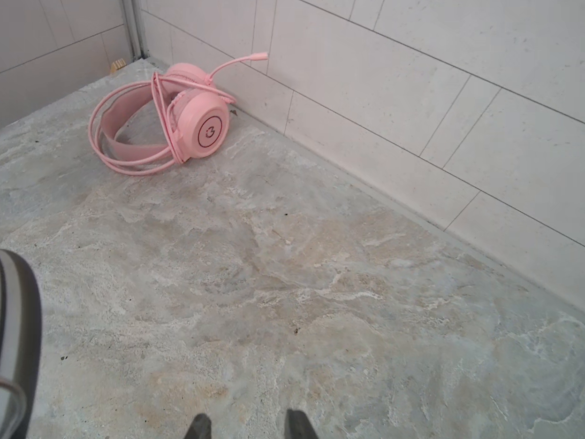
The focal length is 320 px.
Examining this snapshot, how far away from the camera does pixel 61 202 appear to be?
43.4 centimetres

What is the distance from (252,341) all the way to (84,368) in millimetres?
193

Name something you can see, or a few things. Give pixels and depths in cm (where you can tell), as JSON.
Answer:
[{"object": "microphone boom", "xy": [235, 63]}, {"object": "pink headphones", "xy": [200, 117], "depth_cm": 47.3}, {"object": "back wall", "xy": [448, 93], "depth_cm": 46.9}]

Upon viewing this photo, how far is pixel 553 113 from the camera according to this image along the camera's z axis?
426 millimetres

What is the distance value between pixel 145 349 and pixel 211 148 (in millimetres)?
321

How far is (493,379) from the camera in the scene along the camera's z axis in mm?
417

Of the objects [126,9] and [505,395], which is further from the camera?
[126,9]

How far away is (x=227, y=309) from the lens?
0.393 meters

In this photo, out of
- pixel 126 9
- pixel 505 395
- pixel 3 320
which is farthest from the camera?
pixel 126 9

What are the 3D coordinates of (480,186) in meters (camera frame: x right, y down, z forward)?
(0.268, -0.041, 0.514)

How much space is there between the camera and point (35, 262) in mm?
373

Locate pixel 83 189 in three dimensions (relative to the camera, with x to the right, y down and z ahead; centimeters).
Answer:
(-32.7, -4.4, 45.6)

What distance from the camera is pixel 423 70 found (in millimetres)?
470

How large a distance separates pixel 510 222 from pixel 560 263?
85 mm

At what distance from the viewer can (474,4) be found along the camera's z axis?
0.410 meters

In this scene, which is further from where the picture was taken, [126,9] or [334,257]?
[126,9]

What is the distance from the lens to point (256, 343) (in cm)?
37.6

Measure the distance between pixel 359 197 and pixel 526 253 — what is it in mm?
253
